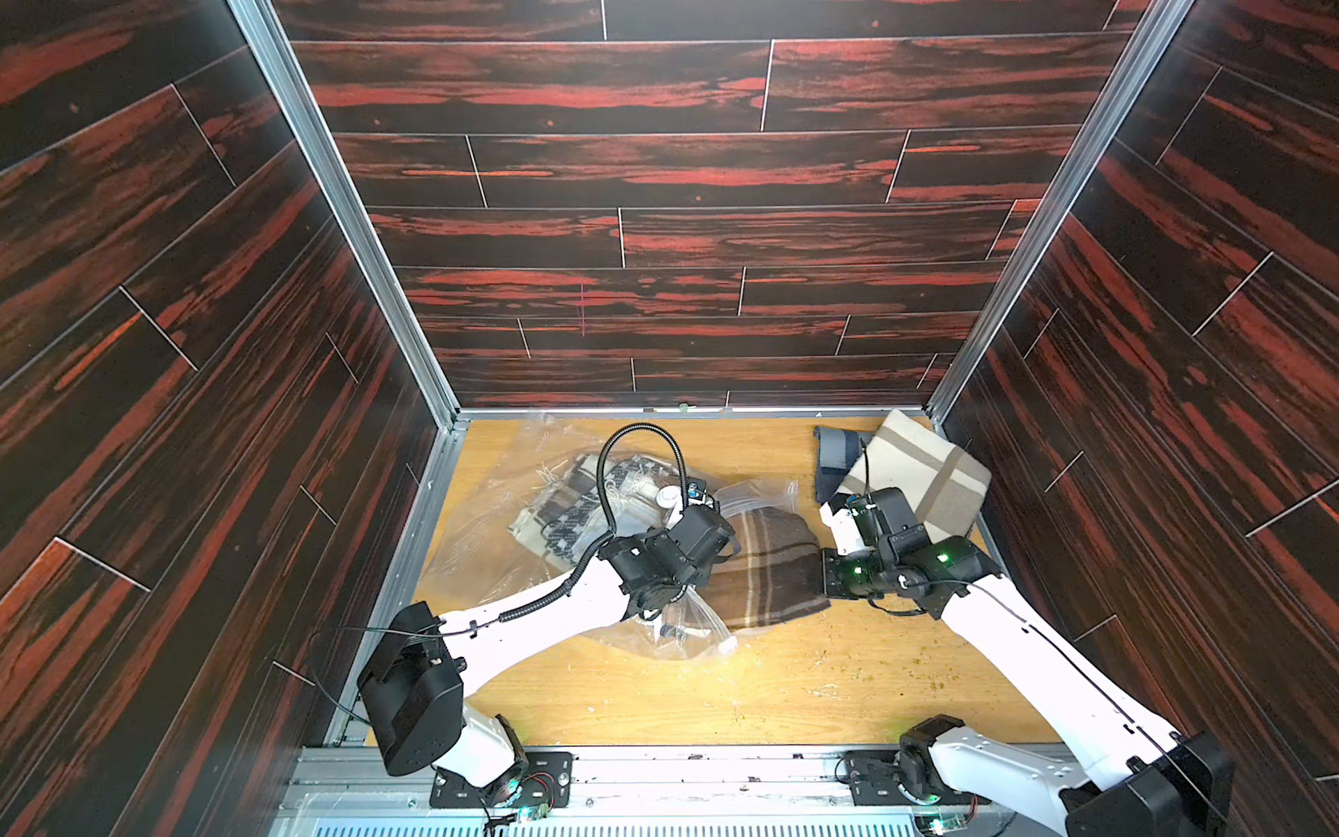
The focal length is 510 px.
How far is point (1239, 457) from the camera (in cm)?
60.0
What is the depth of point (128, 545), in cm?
52.8
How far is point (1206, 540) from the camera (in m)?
0.633
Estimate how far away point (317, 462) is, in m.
0.815
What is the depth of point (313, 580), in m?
0.803
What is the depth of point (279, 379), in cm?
73.3
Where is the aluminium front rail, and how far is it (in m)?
(628, 791), 0.750 m
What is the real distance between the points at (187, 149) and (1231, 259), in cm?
122.7
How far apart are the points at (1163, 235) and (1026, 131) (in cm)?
25.8
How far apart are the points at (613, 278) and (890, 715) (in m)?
0.894
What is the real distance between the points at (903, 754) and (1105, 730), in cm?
30.8
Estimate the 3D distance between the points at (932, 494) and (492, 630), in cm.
86.9
